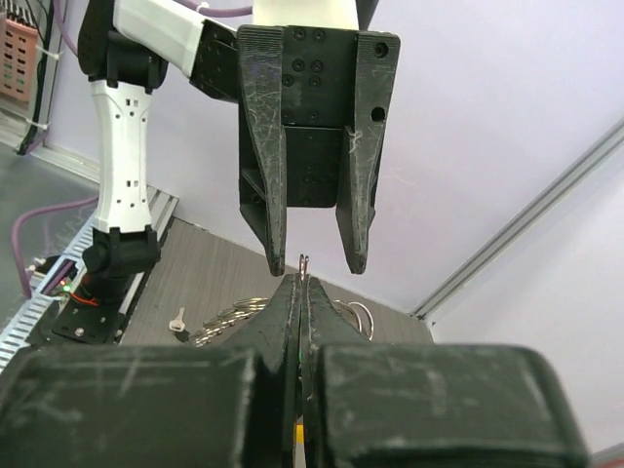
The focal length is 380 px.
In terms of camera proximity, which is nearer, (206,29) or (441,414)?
(441,414)

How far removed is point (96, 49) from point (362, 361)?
526mm

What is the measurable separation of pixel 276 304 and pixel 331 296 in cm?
82.2

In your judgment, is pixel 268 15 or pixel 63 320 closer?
pixel 268 15

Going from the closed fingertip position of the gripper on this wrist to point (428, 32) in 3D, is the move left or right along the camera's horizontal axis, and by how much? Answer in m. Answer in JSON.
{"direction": "right", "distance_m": 0.218}

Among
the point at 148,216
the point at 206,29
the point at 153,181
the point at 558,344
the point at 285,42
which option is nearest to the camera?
the point at 285,42

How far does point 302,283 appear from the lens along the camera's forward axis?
0.134 meters

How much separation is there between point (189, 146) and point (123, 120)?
1.051 feet

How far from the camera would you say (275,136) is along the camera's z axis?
0.609ft

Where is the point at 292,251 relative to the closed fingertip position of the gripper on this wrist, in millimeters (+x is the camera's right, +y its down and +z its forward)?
(-34, 14, 807)

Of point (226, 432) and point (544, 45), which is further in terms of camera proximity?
point (544, 45)

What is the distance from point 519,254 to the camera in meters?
0.882

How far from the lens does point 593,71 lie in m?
0.712

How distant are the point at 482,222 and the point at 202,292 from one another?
662 mm

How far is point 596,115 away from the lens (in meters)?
0.762

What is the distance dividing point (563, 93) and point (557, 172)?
17.8 centimetres

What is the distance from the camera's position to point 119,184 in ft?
1.625

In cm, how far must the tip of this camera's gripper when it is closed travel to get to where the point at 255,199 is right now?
9.1

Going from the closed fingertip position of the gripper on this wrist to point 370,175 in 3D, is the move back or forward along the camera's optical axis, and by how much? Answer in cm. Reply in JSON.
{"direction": "forward", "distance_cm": 3.5}

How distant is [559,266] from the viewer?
784mm

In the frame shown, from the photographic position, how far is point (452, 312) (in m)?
0.998

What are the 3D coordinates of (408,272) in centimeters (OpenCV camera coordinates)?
(26.6, 9.0, 100.6)

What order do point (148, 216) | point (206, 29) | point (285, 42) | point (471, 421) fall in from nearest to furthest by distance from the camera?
point (471, 421) → point (285, 42) → point (206, 29) → point (148, 216)

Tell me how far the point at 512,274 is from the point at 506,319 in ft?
0.351

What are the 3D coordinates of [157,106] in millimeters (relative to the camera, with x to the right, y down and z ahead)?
(-291, -256, 742)

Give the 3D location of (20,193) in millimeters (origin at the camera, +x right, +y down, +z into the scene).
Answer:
(-498, -78, 660)

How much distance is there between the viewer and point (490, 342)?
85.8 centimetres
